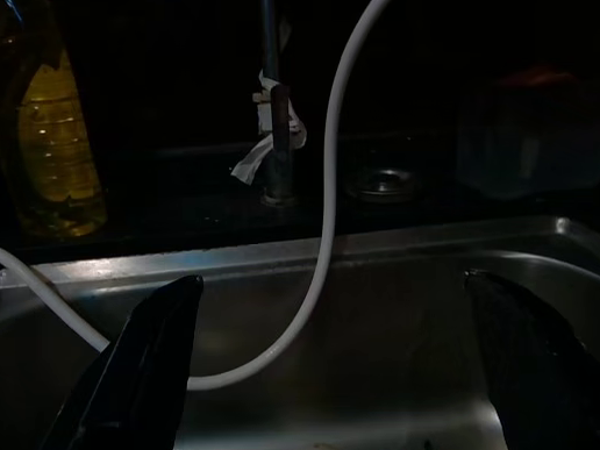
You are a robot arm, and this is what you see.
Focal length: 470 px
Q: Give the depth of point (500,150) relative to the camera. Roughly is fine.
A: 17 in
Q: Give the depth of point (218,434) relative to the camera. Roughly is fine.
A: 17 in
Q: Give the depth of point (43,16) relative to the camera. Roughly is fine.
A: 14 in
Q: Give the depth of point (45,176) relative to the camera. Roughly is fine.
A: 16 in
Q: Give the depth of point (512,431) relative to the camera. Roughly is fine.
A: 3 in
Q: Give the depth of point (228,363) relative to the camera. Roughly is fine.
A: 17 in
